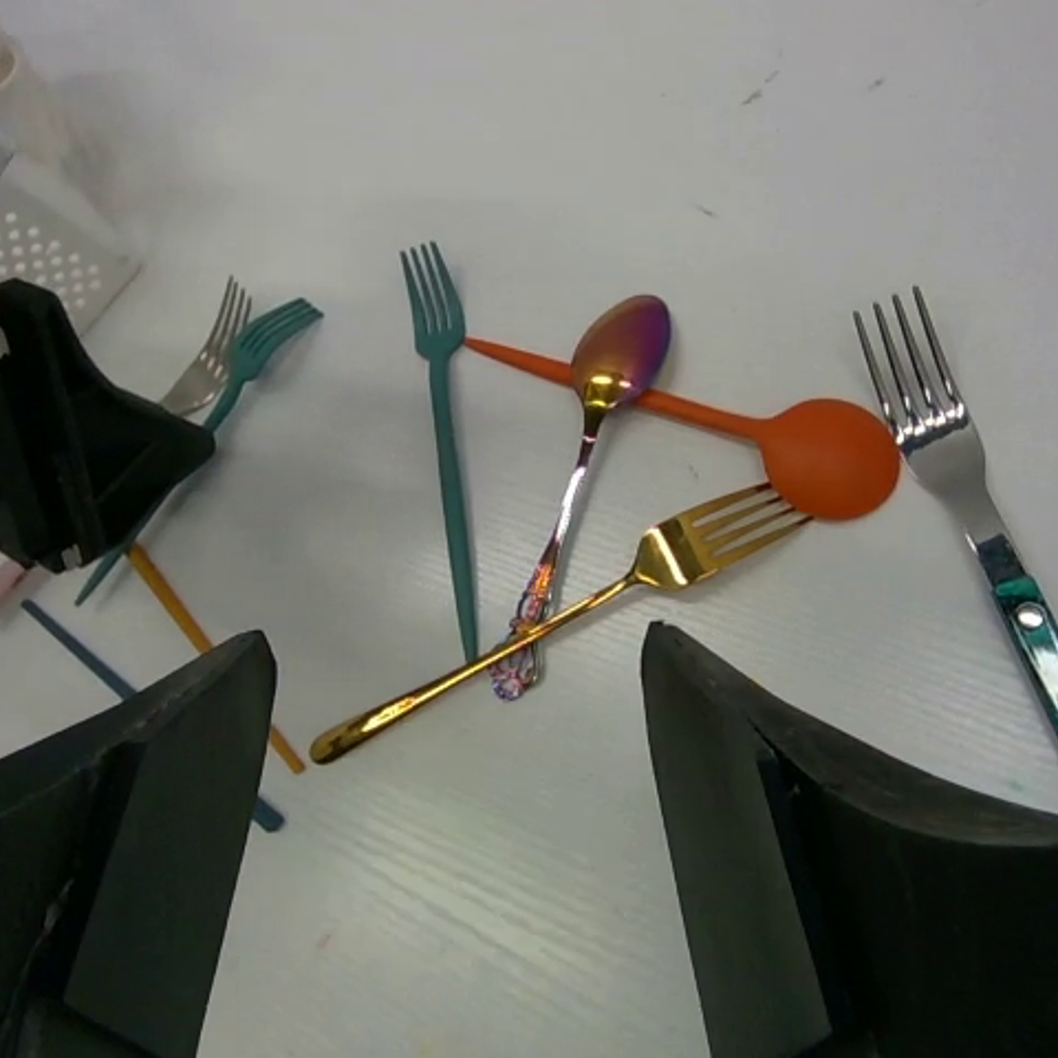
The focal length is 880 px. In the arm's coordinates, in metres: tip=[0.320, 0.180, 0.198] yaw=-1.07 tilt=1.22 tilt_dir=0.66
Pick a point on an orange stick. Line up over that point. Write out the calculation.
Orange stick: pixel (285, 750)
Going straight down, the gripper lands at: (669, 731)
Error right in the image ~ -0.157 m
Error up in the image ~ -0.001 m
Image right, in the arm's axes = (cos(yaw), sin(yaw)) = (cos(-1.07), sin(-1.07)) = (0.480, -0.877)
Image up, in the arm's axes = (-sin(yaw), cos(yaw)) = (0.877, 0.480)
Move = error right * image right + error up * image up = -0.157 * (0.480, -0.877) + (-0.001) * (0.877, 0.480) = (-0.076, 0.137) m
Target = tip + move = (0.320, 0.180) + (-0.076, 0.137) = (0.244, 0.317) m
Distance to move = sqrt((-0.076)**2 + 0.137**2) = 0.157 m
Lined up already (within 0.02 m)? 0.157 >= 0.02, so no
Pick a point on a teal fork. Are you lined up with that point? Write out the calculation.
Teal fork: pixel (435, 307)
Going straight down, the gripper lands at: (669, 731)
Error right in the image ~ -0.083 m
Error up in the image ~ 0.179 m
Image right, in the arm's axes = (cos(yaw), sin(yaw)) = (cos(-1.07), sin(-1.07)) = (0.480, -0.877)
Image up, in the arm's axes = (-sin(yaw), cos(yaw)) = (0.877, 0.480)
Move = error right * image right + error up * image up = -0.083 * (0.480, -0.877) + 0.179 * (0.877, 0.480) = (0.117, 0.159) m
Target = tip + move = (0.320, 0.180) + (0.117, 0.159) = (0.437, 0.339) m
Distance to move = sqrt(0.117**2 + 0.159**2) = 0.197 m
Lined up (within 0.02 m)? 0.197 >= 0.02, so no
